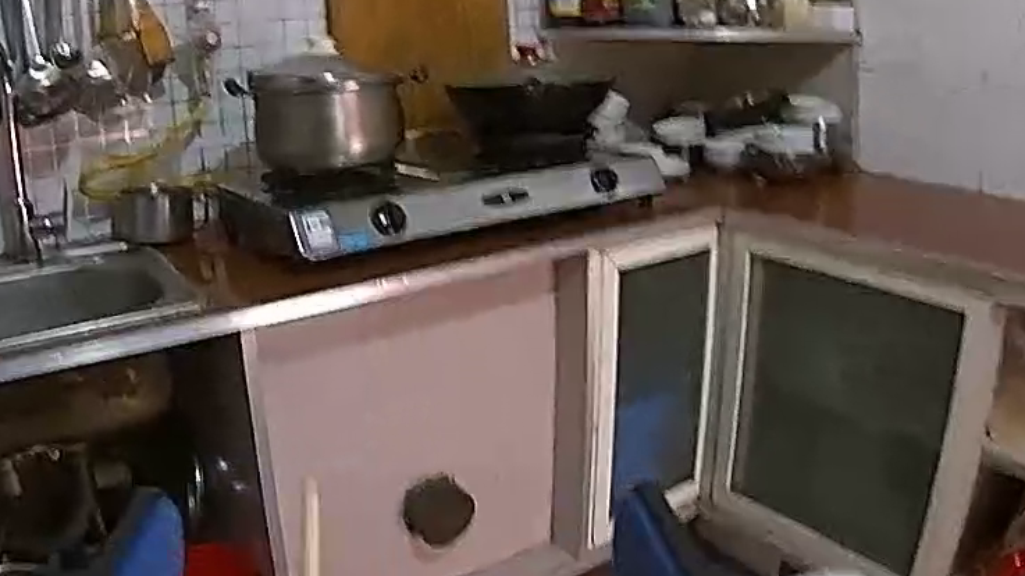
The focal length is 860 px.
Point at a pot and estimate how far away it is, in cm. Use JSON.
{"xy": [331, 114], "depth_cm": 127.1}
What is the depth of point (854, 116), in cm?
174.0
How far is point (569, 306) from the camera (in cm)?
138.6
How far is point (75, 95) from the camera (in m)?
1.354
